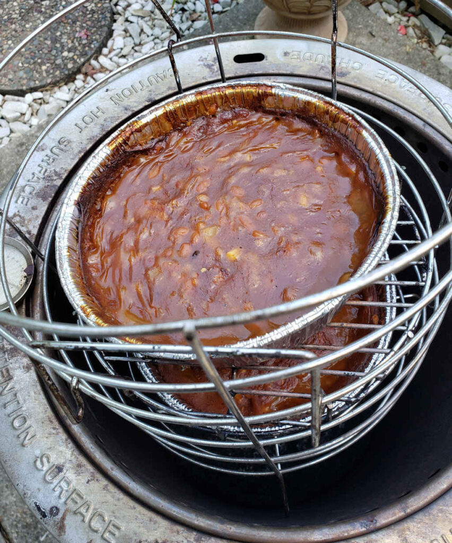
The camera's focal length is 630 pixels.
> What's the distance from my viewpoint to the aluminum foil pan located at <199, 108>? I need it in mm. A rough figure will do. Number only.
486
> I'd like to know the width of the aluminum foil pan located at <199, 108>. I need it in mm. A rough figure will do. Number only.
238
